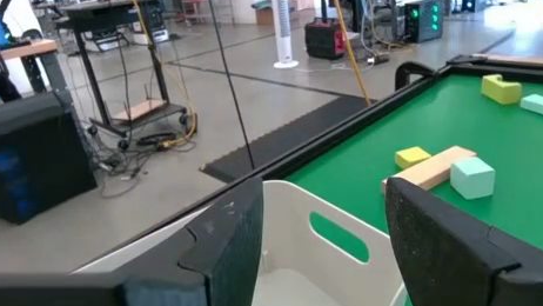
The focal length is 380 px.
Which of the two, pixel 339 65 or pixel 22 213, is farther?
pixel 339 65

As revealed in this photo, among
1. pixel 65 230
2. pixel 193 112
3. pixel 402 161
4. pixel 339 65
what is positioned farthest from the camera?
pixel 339 65

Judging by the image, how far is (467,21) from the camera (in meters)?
4.833

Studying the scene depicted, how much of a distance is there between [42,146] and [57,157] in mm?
94

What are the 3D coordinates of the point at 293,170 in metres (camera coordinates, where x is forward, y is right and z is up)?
(0.472, 0.028, -0.020)

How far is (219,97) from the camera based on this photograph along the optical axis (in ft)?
11.710

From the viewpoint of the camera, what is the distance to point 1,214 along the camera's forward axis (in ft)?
7.076

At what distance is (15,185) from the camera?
6.721 feet

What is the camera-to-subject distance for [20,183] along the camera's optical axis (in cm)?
206.3

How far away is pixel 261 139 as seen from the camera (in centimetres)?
260.0

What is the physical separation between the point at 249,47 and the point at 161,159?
3058 mm

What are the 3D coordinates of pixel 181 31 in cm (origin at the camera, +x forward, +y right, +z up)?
(629.5, -148.0, 202.3)

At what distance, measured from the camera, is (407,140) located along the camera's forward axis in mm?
503

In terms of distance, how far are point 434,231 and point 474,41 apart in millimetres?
4651

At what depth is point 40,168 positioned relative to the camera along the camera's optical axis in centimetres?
211.2

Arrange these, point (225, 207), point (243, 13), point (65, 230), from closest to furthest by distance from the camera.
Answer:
point (225, 207) → point (65, 230) → point (243, 13)

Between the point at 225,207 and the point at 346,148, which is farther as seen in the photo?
the point at 346,148

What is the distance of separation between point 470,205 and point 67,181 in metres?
2.295

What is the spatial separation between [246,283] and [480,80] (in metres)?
0.722

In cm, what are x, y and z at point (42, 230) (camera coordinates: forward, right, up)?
(200.1, -115.3, -38.7)

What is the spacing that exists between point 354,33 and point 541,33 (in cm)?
203.8

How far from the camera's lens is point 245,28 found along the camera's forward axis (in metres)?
6.003

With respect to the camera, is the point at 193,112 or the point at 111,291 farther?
the point at 193,112
